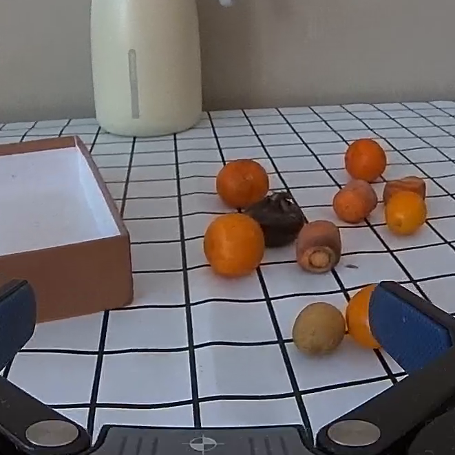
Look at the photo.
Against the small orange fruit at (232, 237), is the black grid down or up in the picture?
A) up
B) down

B) down

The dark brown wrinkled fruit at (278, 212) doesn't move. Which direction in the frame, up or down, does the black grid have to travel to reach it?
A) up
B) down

A) up

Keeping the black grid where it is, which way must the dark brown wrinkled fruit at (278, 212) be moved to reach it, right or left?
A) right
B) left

B) left

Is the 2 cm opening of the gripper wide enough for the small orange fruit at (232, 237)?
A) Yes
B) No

B) No

